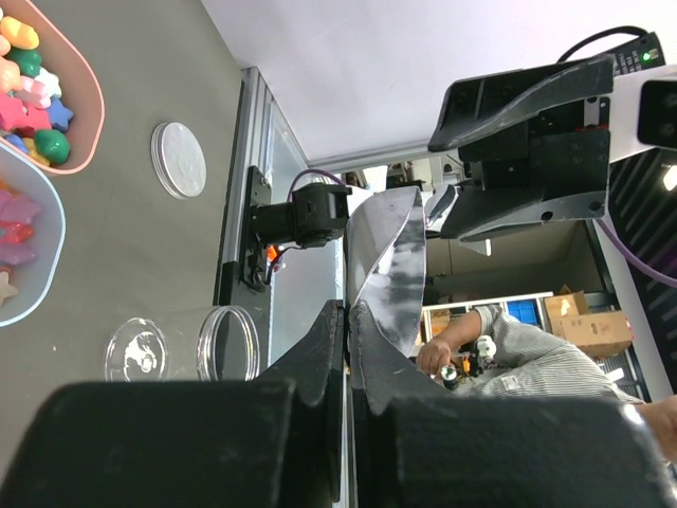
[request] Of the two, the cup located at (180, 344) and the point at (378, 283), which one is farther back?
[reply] The cup located at (180, 344)
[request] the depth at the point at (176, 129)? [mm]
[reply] 463 millimeters
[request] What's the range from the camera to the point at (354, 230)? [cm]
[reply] 16.3 centimeters
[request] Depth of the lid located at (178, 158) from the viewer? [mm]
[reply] 461 millimeters
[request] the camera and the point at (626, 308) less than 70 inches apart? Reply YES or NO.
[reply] NO
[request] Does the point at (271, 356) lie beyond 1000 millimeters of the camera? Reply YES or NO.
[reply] NO
